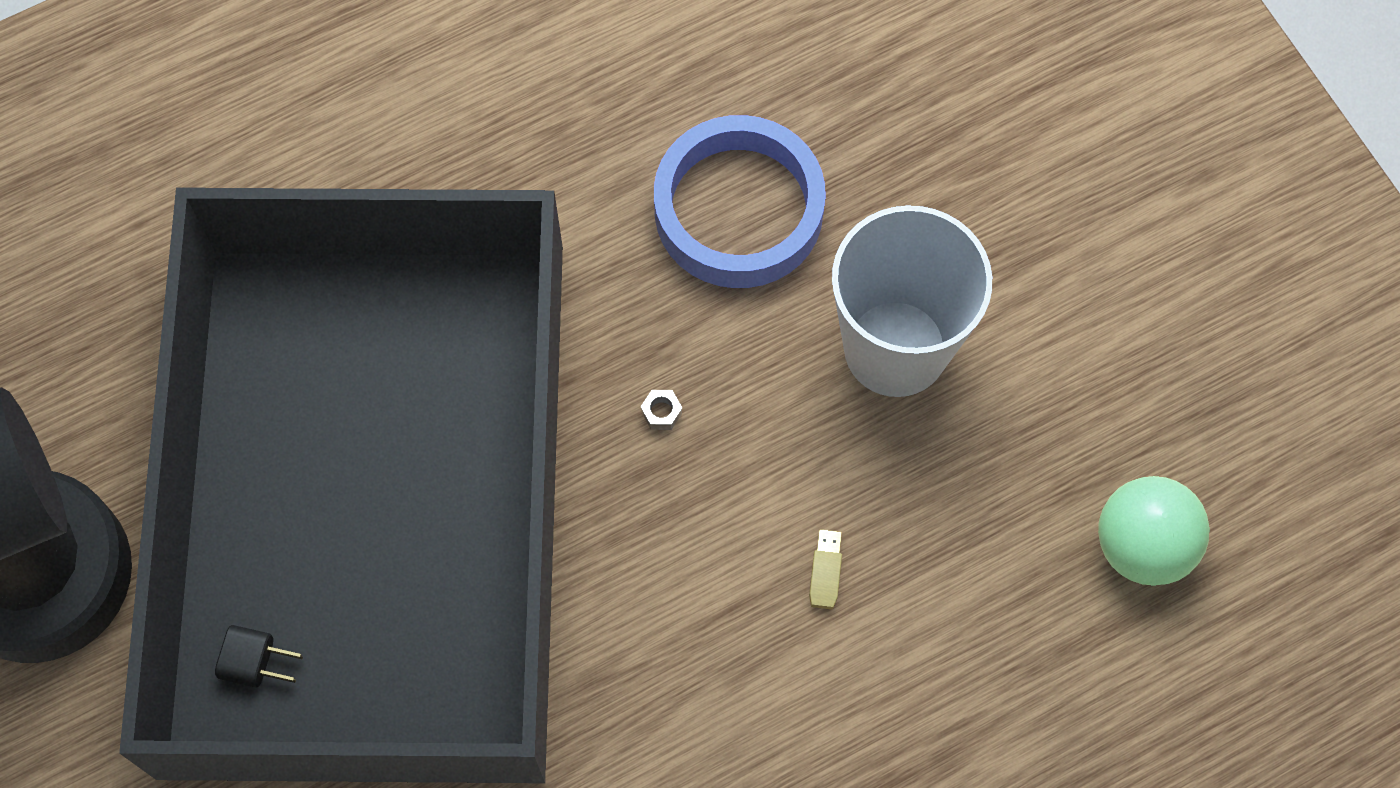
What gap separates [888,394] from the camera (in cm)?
117.5

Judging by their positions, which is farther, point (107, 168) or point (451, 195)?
point (107, 168)

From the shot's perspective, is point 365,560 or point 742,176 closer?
point 365,560

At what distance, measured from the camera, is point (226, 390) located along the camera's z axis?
1.177 meters

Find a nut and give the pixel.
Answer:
[661,398]

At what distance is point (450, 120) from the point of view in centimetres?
123.7

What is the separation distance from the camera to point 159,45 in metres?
1.253

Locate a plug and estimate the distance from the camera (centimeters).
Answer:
(826, 570), 113.8 centimeters

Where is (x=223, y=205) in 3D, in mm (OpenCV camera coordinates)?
(-253, -100, 1145)

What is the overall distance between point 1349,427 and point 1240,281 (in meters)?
0.101

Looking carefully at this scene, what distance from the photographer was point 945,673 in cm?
112.7

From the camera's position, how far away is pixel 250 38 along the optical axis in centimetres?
125.5

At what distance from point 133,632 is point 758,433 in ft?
1.127

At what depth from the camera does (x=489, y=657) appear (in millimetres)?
1127

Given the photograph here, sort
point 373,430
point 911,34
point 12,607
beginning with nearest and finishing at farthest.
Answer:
1. point 12,607
2. point 373,430
3. point 911,34

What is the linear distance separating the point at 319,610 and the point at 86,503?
0.133 meters

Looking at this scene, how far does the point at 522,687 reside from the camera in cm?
112.1

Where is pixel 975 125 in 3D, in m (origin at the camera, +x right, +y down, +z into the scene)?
(0.158, -0.154, 1.235)

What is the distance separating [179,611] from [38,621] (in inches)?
2.80
